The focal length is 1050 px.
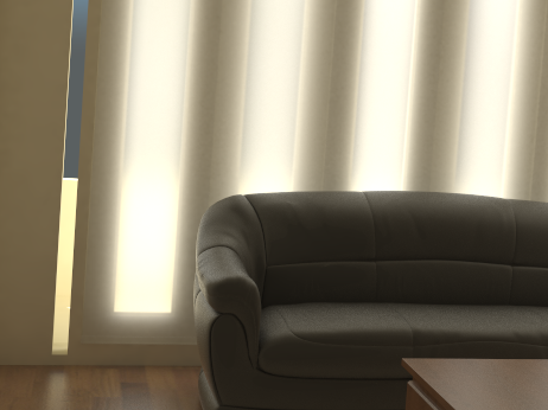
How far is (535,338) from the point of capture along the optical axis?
14.2 feet

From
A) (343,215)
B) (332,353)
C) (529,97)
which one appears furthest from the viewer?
(529,97)

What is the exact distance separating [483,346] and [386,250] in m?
0.73

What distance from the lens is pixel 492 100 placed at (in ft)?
17.2

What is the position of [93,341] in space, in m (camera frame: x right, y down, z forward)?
(-0.84, 0.64, 5.07)

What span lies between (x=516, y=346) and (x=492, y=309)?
0.34 meters

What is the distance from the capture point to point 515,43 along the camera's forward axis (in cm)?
523

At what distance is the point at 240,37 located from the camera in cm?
500

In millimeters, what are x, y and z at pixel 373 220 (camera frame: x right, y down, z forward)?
(455, 74, 4818)

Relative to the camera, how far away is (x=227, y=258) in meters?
4.45

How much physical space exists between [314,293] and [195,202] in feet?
2.49

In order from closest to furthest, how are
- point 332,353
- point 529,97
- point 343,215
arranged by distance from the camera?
point 332,353, point 343,215, point 529,97

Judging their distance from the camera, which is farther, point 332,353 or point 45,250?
point 45,250

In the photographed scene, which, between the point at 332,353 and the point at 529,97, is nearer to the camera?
the point at 332,353

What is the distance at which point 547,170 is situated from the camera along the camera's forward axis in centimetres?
535

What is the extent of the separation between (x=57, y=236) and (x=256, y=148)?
3.32 ft

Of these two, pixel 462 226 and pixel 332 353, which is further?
pixel 462 226

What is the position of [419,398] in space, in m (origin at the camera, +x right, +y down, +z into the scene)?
(0.49, 0.65, 3.53)

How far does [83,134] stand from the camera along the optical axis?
4.96 meters

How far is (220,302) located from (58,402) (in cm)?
93

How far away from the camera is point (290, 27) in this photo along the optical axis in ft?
16.5

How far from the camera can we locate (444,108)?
521cm

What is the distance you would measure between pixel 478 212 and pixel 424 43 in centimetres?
90
